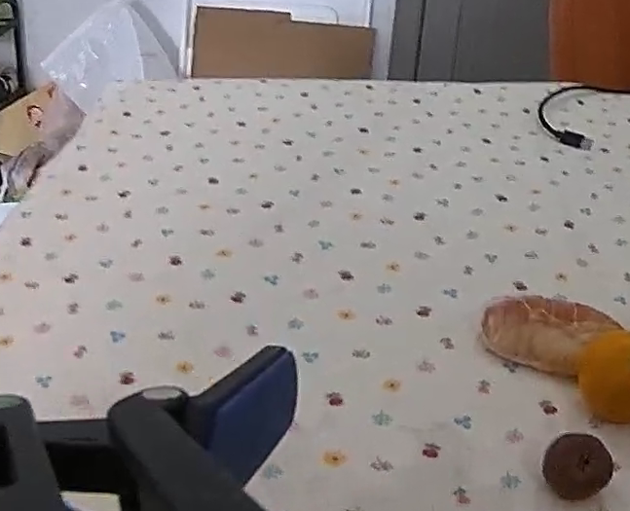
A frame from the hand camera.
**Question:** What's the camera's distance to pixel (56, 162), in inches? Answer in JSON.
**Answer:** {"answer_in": 18.3}

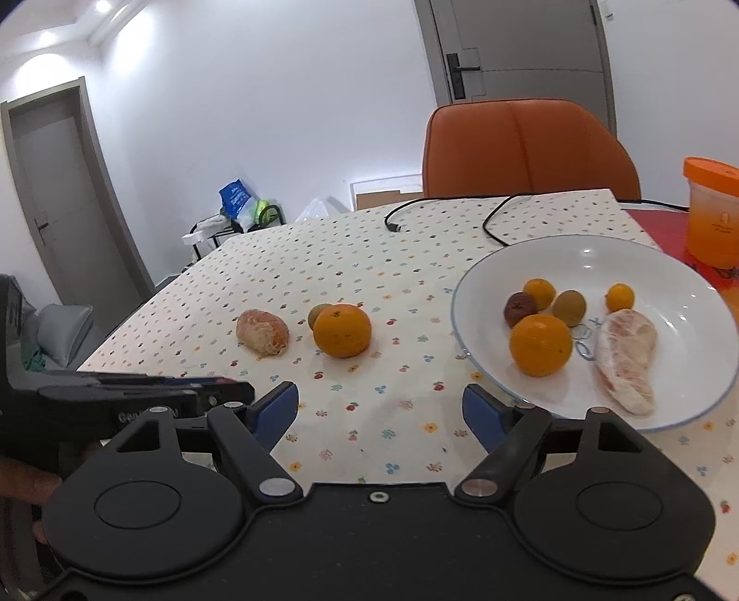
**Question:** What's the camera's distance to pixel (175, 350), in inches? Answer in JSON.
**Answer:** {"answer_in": 12.7}

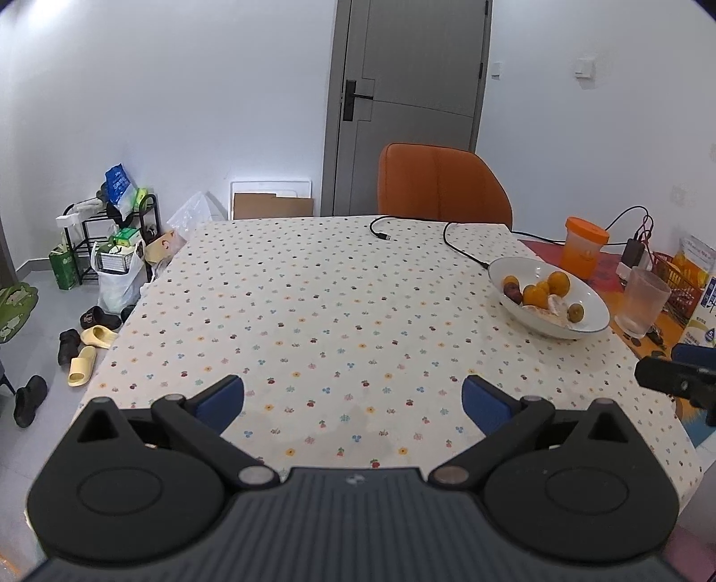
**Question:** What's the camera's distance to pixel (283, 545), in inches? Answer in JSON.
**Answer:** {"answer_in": 1.6}

